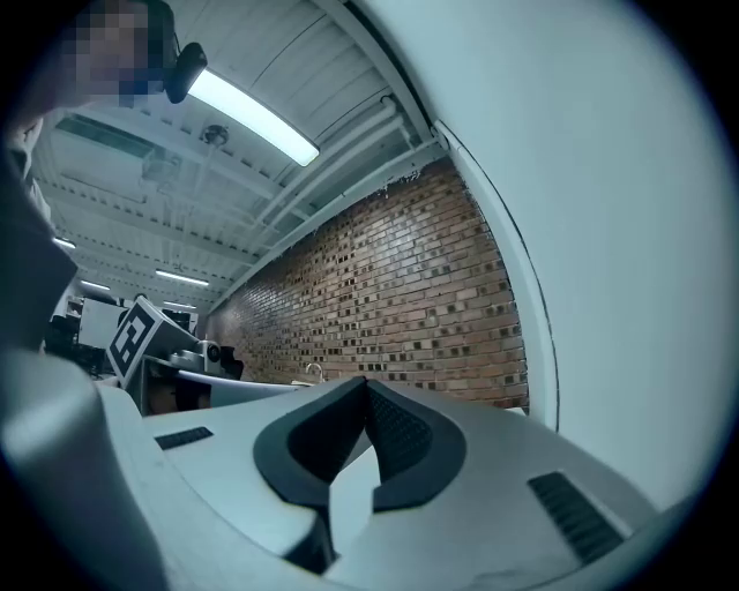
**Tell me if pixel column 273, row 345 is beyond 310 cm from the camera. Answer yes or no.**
no

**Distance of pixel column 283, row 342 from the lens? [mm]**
Somewhere near 1751 mm.

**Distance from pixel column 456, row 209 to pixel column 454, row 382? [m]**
Around 1.065 m, point to point.

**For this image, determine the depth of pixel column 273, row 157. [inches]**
The depth is 52.0 in.

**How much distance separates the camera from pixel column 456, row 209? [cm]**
Around 102.2 cm.

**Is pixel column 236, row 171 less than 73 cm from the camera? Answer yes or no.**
no

